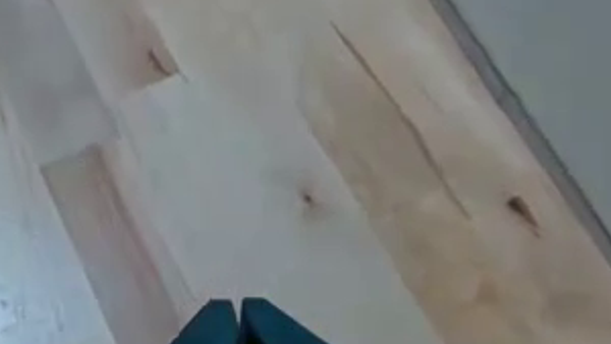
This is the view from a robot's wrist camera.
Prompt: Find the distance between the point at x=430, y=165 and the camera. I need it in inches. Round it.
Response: It's about 13 inches away.

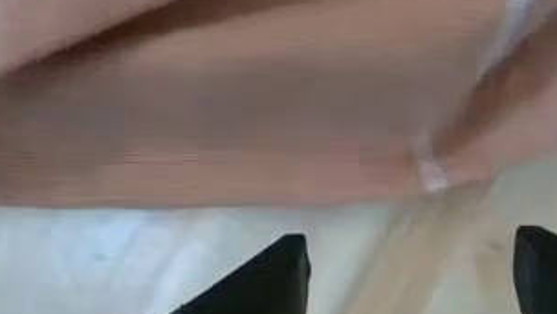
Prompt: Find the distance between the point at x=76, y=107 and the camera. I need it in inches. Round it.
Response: It's about 7 inches away.

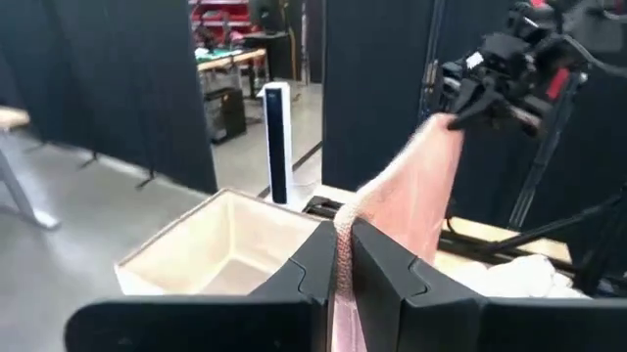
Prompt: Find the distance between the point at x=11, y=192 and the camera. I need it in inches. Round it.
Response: It's about 88 inches away.

